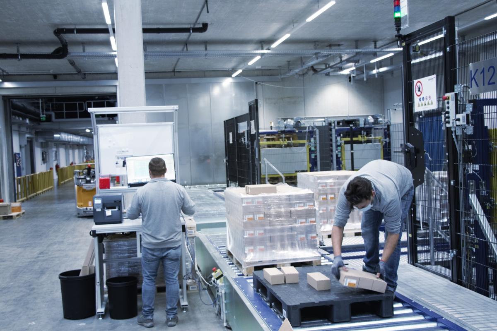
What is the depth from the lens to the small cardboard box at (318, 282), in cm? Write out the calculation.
Edges: (307, 281), (330, 281)
Real span across the line of sight: about 19.9 cm
Span in pixels = 330 - 307 = 23 px
Focal length: about 460 px
Depth = focal length * real span / span in pixels = 460 * 19.9 / 23 = 398.0 cm
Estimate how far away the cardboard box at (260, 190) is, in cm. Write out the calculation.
Edges: (245, 190), (276, 188)
Real span across the line of sight: about 38.9 cm
Span in pixels = sqrt((276 - 245)^2 + (190 - 188)^2) = 31 px
Depth = focal length * real span / span in pixels = 460 * 38.9 / 31 = 577.2 cm
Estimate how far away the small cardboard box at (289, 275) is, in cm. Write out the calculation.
Edges: (281, 271), (298, 271)
Real span across the line of sight: about 15.0 cm
Span in pixels = 298 - 281 = 17 px
Depth = focal length * real span / span in pixels = 460 * 15.0 / 17 = 405.9 cm
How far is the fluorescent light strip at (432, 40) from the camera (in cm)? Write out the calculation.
Edges: (417, 44), (443, 35)
Real span across the line of sight: about 29.8 cm
Span in pixels = sqrt((443 - 417)^2 + (44 - 35)^2) = 28 px
Depth = focal length * real span / span in pixels = 460 * 29.8 / 28 = 489.6 cm
